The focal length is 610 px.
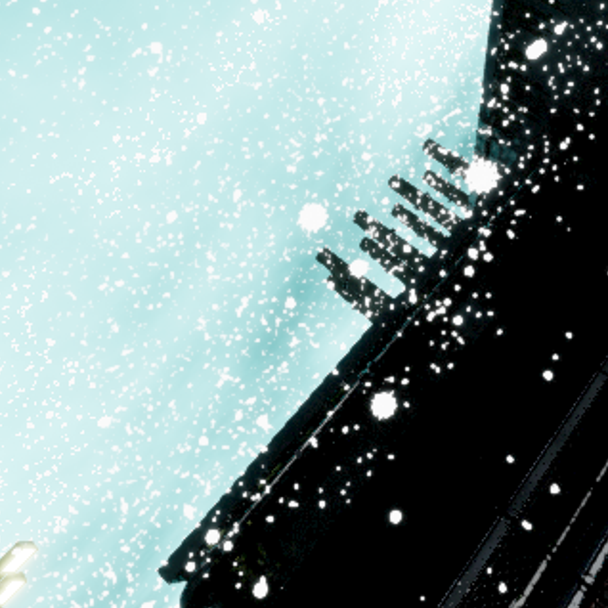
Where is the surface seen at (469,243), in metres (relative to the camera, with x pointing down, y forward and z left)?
(-3.35, 32.40, -9.21)

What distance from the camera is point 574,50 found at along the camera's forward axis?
28.9 metres

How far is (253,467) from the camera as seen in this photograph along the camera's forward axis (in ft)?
100.0

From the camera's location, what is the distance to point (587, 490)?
16078 mm

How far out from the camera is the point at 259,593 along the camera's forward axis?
836 centimetres

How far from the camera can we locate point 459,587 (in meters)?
11.9

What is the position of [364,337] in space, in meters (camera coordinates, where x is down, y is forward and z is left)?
(1.46, 31.35, -3.30)

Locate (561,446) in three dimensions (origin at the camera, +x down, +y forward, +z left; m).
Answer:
(2.77, 12.11, -5.19)

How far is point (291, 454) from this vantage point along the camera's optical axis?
31310 millimetres

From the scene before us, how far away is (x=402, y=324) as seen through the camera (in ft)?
104

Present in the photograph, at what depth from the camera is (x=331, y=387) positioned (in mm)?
30892

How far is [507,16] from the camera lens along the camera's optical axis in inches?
1178
